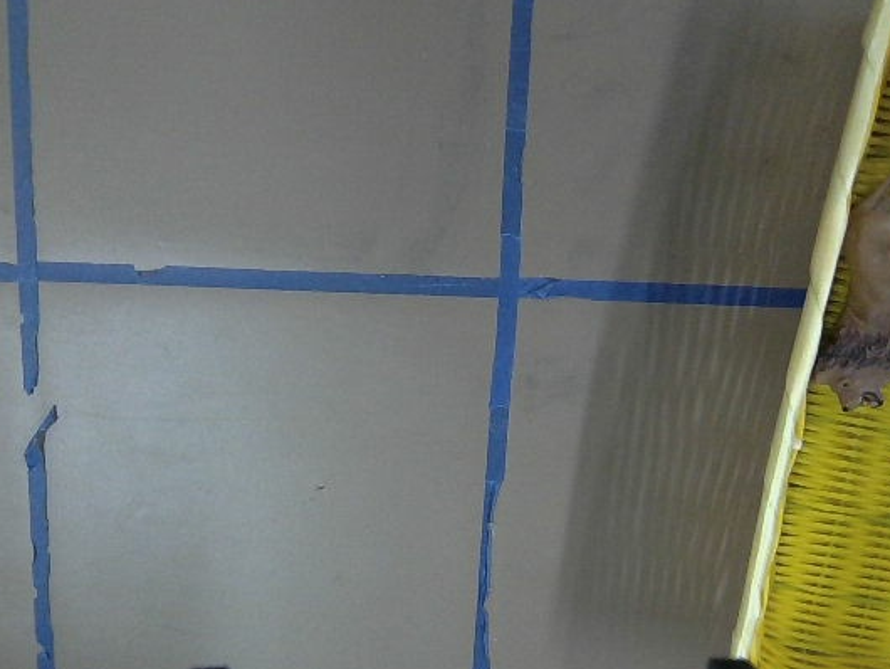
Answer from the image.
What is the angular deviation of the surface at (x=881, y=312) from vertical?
78°
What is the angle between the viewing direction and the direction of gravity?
6°
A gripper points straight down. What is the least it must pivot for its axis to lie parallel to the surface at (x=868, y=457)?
87°
